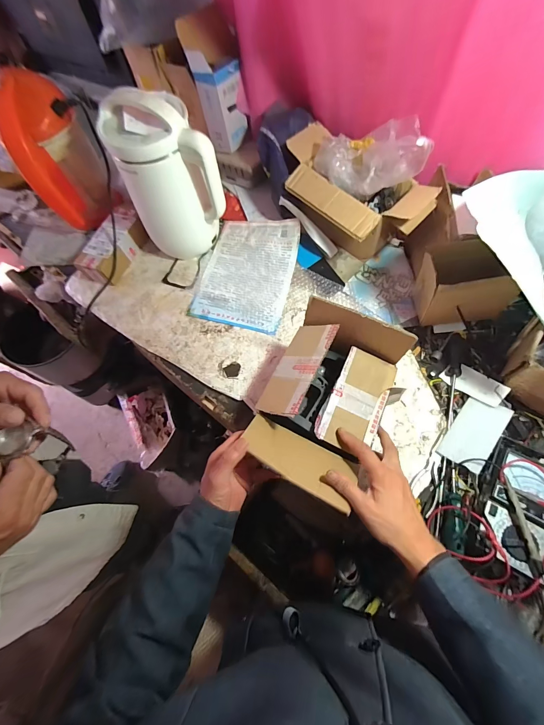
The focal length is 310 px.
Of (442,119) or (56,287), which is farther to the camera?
(56,287)

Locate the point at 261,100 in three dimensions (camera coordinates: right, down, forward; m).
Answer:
(-0.023, -0.602, 0.718)

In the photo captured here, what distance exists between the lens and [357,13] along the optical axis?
0.469m

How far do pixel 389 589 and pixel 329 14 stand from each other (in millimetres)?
987

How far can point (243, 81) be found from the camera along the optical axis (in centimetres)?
70.2

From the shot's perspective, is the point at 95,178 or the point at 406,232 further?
the point at 95,178

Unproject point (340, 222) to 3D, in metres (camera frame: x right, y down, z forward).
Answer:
(0.134, -0.274, 0.611)

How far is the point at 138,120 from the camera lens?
53.4 centimetres

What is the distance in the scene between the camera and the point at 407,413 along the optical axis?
23.16 inches

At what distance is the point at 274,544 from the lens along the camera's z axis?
657 millimetres

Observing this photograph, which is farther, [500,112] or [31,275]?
[31,275]

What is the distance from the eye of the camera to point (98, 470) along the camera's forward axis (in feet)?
4.114

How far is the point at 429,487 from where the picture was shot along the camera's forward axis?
533 mm

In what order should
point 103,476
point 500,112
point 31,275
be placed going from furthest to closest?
point 103,476
point 31,275
point 500,112

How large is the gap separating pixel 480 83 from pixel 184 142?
486 millimetres

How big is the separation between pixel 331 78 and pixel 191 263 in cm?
45.9

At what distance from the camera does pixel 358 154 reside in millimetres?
618

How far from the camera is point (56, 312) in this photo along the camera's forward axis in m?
0.824

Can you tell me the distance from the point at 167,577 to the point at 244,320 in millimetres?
475

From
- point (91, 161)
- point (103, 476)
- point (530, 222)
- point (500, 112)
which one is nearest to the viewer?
point (500, 112)

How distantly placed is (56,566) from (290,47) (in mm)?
1027

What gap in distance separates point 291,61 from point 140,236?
1.589 feet

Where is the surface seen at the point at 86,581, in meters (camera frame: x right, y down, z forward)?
(-0.357, 0.422, 0.601)
